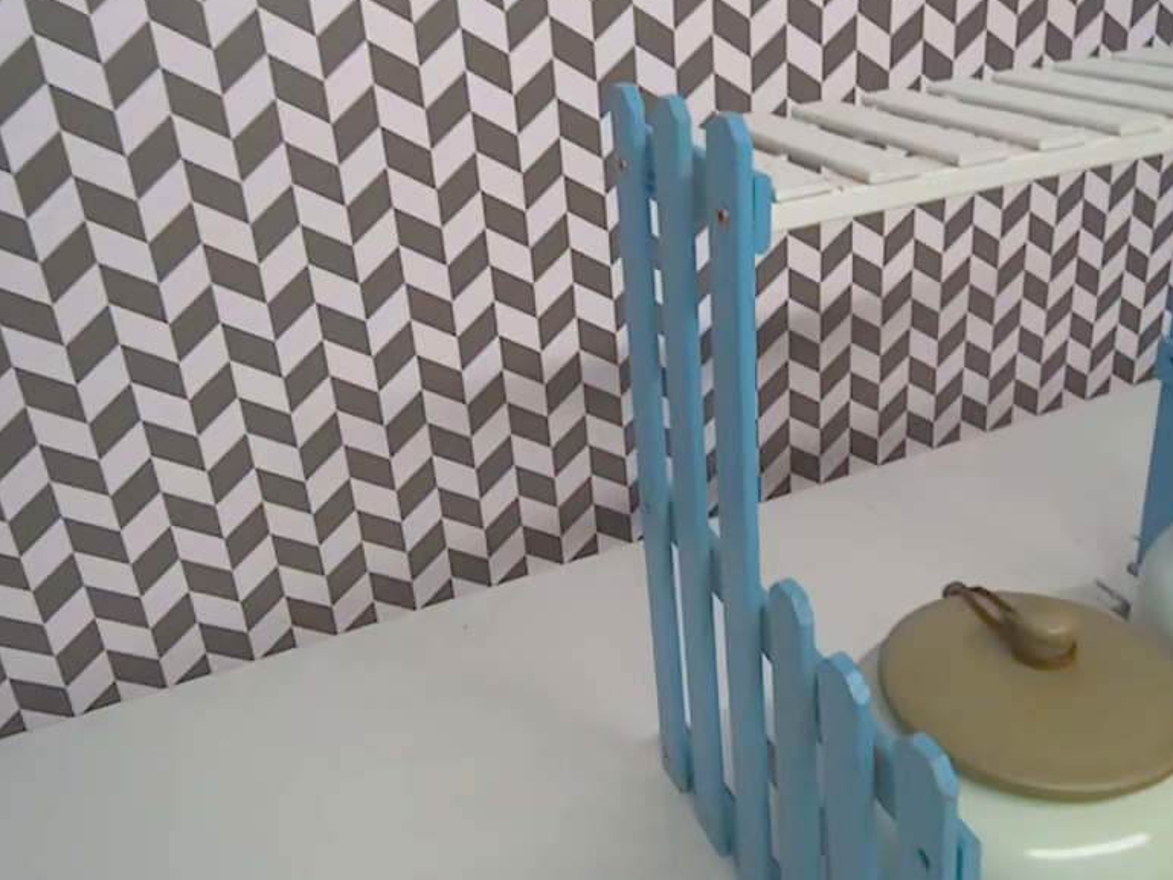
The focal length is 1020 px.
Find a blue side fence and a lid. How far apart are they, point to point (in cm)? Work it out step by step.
Blue side fence: pixel (792, 766), depth ≈ 34.1 cm
Lid: pixel (1057, 702), depth ≈ 33.3 cm
Gap across the image ≈ 8.7 cm
Depth gap = 34.1 − 33.3 = 0.8 cm
Straight-line distance = √(gap across the image² + depth gap²) = √(8.7² + 0.8²) = 8.7 cm
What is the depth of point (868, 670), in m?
0.371
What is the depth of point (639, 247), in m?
0.375
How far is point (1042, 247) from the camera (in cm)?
74.4
